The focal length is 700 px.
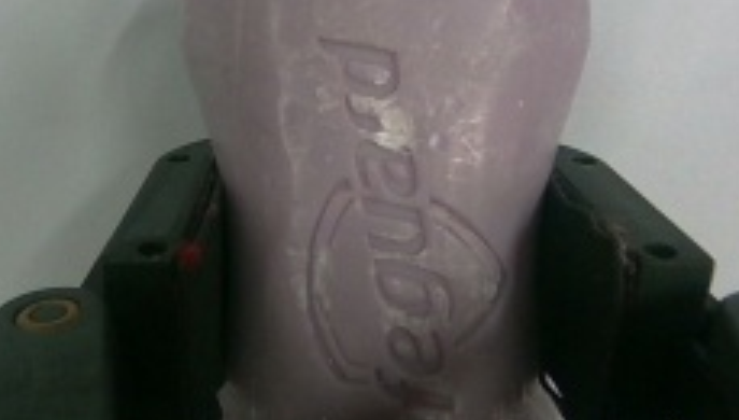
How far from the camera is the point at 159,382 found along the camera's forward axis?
2.84 inches

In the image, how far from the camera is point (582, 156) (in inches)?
3.79

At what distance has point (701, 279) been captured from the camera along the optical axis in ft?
0.234

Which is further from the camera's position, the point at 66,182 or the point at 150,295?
the point at 66,182

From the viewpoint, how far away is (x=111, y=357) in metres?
0.063

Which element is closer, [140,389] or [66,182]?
[140,389]

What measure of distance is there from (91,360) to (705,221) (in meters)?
0.105

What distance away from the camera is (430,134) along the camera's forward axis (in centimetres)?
7.2

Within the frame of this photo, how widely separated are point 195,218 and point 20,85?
61 mm

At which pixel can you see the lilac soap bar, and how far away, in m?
(395, 224), 0.072 m

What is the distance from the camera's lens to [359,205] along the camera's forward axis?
72 mm

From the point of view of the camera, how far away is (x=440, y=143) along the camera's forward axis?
2.83 inches

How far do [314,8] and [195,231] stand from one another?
0.087 ft

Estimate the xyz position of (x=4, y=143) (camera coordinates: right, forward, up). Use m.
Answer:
(-0.063, 0.116, 0.011)

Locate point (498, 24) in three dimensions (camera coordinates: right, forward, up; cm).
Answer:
(1.3, 7.2, 1.9)

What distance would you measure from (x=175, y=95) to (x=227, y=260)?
0.045 meters

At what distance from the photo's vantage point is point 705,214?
0.413 ft

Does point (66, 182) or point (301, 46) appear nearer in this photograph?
point (301, 46)
